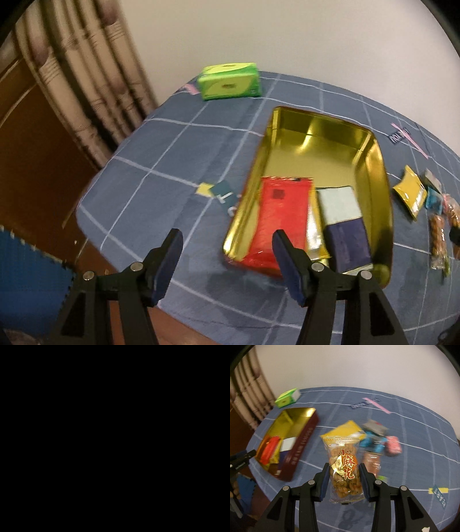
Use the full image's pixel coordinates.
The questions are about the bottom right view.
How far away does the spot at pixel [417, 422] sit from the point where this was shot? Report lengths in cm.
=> 25.2 centimeters
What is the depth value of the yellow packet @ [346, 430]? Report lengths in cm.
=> 23.7 centimeters
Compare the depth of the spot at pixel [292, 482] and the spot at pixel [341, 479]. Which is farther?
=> The spot at pixel [292, 482]
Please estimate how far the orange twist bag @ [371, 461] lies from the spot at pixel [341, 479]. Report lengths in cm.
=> 10.4 centimeters
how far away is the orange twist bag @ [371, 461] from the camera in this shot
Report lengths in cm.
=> 18.4 centimeters
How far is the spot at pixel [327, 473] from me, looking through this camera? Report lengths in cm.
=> 9.8 centimeters
